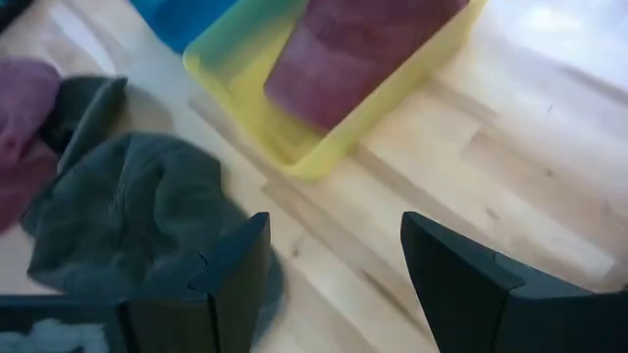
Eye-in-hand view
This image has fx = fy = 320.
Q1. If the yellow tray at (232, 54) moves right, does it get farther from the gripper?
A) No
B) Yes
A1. A)

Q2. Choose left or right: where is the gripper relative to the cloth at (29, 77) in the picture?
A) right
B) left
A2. A)

